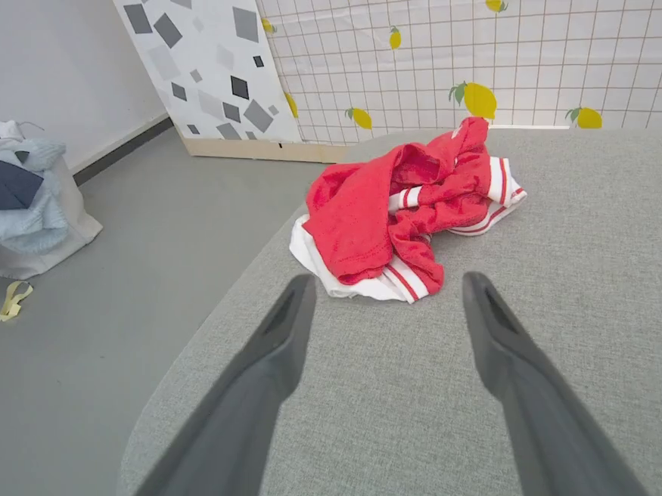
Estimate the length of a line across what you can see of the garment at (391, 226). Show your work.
Physical span: about 19.8 cm
Edge pixels: (298, 259), (516, 183)
Span in the image = sqrt((516 - 298)^2 + (259 - 183)^2) = 231 px
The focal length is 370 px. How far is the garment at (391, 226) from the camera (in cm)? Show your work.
Distance from the camera = focal length * physical span / span in the image = 370 * 19.8 / 231 = 31.7 cm
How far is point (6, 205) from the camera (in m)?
0.90
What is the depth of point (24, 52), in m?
1.28
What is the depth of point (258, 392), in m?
0.07
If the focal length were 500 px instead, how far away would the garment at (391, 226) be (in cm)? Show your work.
Distance from the camera = focal length * physical span / span in the image = 500 * 19.8 / 231 = 42.9 cm
